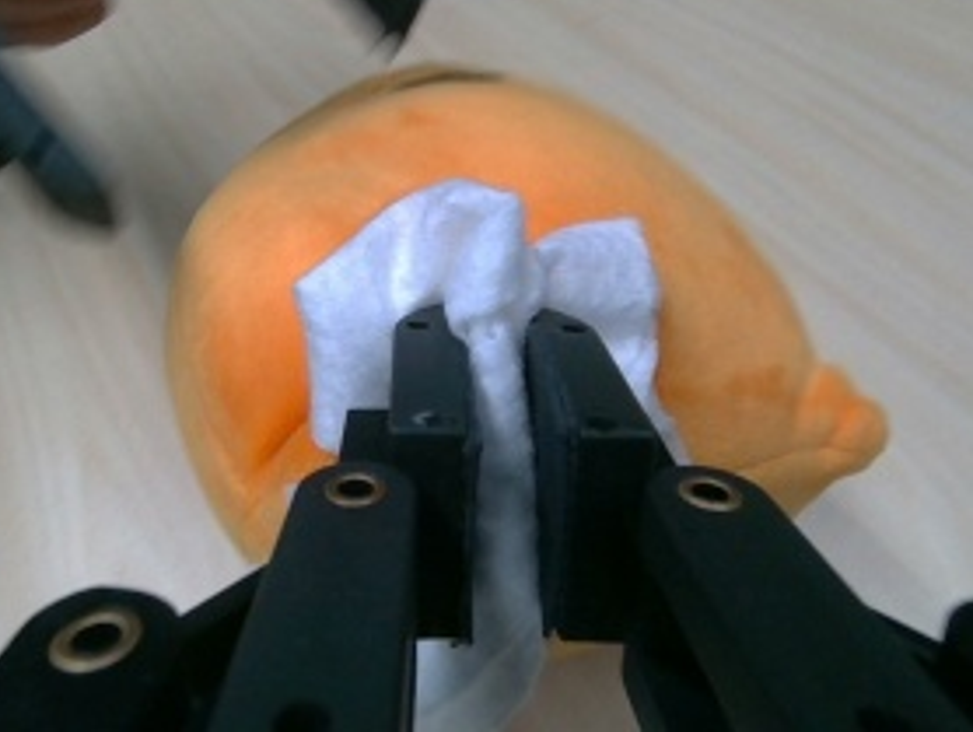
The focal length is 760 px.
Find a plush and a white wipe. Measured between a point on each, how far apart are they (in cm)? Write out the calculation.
Plush: pixel (432, 124), depth ≈ 12.8 cm
White wipe: pixel (442, 250), depth ≈ 10.0 cm
Gap in the image plane ≈ 2.4 cm
Depth gap = 12.8 − 10.0 = 2.8 cm
Straight-line distance = √(gap in the image plane² + depth gap²) = √(2.4² + 2.8²) = 3.7 cm
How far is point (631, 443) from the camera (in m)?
0.07
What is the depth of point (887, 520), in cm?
18.6
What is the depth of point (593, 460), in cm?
7.1
